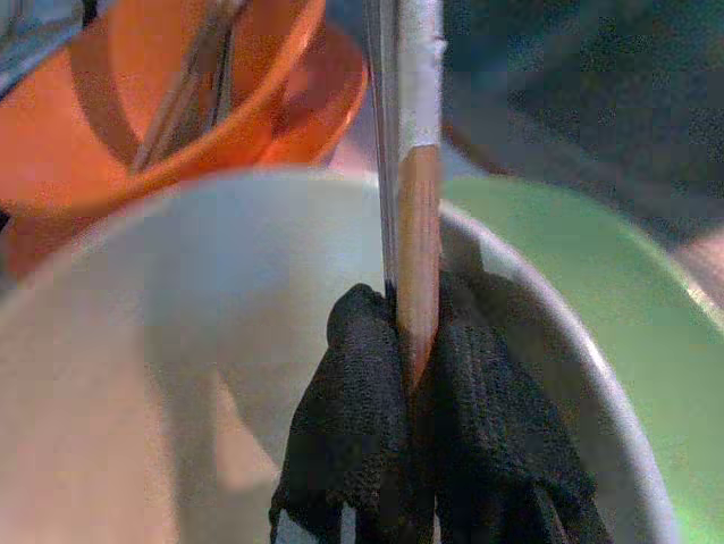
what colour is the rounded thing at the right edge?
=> It's light green.
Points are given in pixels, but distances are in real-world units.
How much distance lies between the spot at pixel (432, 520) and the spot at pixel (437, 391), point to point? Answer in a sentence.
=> A straight line from the spot at pixel (432, 520) to the spot at pixel (437, 391) would be 1.9cm long.
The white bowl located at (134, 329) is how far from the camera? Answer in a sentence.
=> Seen from the camera, the white bowl located at (134, 329) lies at a depth of 12.5cm.
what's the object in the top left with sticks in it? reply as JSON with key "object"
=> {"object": "orange bowl"}
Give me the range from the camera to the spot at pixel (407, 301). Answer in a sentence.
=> Seen from the camera, the spot at pixel (407, 301) lies at a depth of 7.6cm.
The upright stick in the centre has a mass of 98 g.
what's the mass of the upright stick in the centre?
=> The upright stick's mass is 98 g.
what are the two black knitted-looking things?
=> They're the gripper's fingers, with a black fabric-like covering.
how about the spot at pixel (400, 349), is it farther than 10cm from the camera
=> nope
